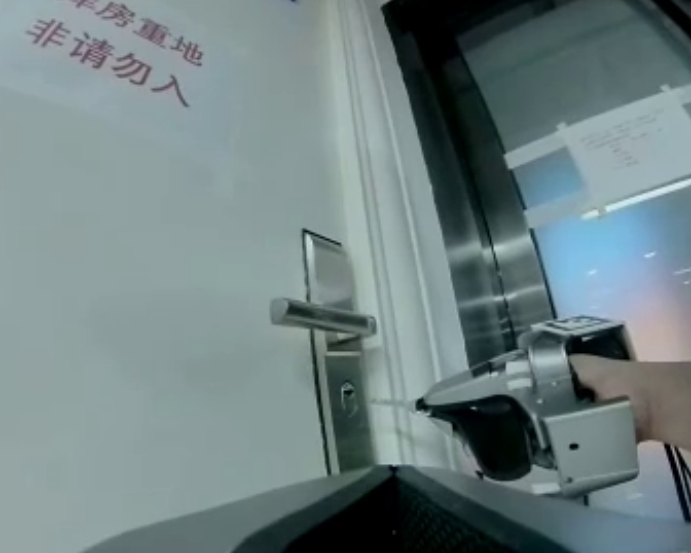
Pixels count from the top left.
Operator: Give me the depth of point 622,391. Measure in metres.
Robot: 0.158
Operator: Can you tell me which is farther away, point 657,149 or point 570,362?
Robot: point 657,149
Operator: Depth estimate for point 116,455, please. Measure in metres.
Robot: 0.166
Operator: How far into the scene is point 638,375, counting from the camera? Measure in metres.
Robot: 0.161
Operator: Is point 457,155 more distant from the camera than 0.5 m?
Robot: Yes
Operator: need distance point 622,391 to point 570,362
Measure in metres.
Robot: 0.044
